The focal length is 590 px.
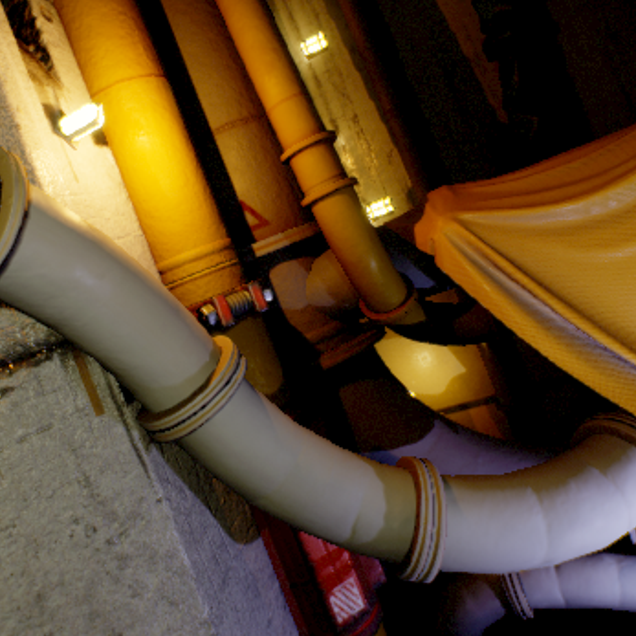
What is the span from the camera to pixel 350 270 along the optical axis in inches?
125

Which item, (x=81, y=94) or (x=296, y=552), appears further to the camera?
(x=296, y=552)

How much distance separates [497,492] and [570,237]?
1.34 metres

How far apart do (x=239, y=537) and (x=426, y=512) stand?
33.2 inches

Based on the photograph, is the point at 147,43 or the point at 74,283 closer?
the point at 74,283

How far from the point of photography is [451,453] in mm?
3702

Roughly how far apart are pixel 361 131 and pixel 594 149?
1.78 meters

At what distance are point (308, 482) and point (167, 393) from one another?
25.6 inches

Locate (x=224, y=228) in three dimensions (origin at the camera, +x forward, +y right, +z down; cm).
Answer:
(299, -50, -47)

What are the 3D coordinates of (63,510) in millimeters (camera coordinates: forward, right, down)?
(1999, -897, 667)

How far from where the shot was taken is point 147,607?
7.03 ft

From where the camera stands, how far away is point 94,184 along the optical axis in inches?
95.0

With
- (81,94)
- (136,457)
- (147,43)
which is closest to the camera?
(136,457)

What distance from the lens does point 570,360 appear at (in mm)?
2992

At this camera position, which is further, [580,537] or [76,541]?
[580,537]

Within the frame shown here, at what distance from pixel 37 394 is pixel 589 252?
8.60 feet

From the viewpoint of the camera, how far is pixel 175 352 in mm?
2026

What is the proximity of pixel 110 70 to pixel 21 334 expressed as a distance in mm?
1471

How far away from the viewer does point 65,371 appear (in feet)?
6.73

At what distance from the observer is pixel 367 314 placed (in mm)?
3405

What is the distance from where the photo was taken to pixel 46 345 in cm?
202

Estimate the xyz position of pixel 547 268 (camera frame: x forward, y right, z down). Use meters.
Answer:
(3.12, 1.10, -0.26)

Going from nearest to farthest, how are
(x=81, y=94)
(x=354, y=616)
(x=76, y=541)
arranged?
(x=76, y=541)
(x=81, y=94)
(x=354, y=616)
